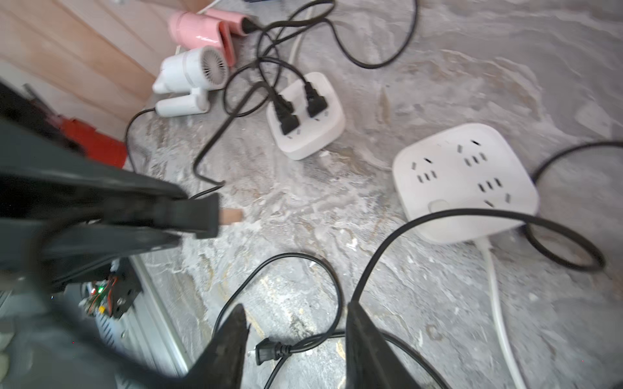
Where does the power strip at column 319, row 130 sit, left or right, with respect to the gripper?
right

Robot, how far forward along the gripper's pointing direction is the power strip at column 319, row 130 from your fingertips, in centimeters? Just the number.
21.7

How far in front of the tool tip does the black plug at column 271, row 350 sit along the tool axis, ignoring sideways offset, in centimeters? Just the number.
8.1

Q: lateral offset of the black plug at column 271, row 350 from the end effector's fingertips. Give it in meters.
0.032 left

